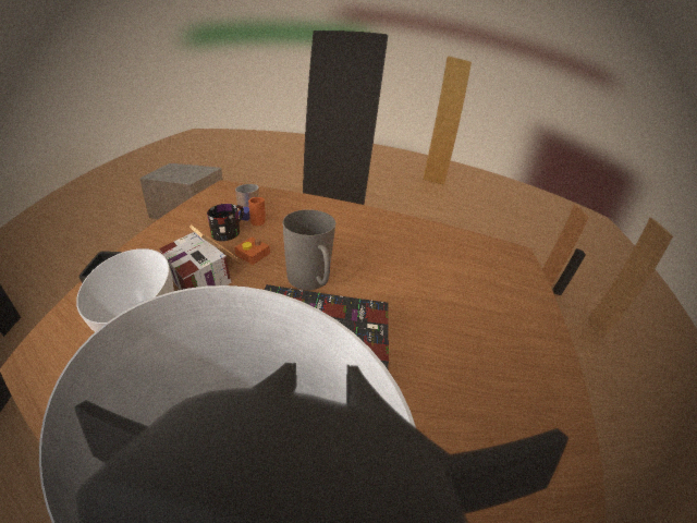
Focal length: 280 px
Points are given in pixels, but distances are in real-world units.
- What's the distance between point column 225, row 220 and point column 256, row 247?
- 0.113 metres
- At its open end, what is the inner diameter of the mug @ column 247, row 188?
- 0.069 metres
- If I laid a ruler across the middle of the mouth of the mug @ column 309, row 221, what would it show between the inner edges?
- 0.096 metres
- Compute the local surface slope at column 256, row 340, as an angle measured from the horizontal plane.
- 89°
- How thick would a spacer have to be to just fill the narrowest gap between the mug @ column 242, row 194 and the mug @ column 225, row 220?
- 0.069 metres
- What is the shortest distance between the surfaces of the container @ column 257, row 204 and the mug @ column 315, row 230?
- 0.201 metres
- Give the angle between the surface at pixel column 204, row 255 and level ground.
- 0°
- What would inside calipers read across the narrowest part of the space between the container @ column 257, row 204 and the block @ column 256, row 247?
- 0.091 metres
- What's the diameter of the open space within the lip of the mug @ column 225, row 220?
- 0.080 metres
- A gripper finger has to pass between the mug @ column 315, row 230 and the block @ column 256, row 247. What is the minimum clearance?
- 0.074 metres
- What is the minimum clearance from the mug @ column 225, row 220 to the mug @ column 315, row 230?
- 0.192 metres
